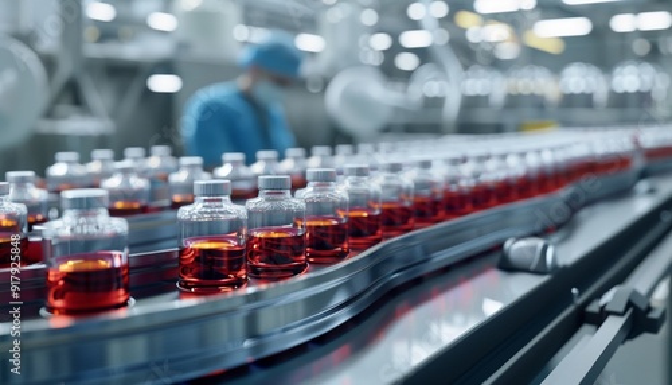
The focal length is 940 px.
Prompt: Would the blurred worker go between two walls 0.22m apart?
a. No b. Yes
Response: a.

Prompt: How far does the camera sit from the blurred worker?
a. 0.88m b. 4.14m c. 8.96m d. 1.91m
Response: b.

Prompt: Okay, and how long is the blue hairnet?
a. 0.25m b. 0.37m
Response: a.

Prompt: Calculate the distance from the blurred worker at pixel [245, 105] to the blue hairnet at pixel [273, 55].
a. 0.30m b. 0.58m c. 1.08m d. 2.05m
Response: a.

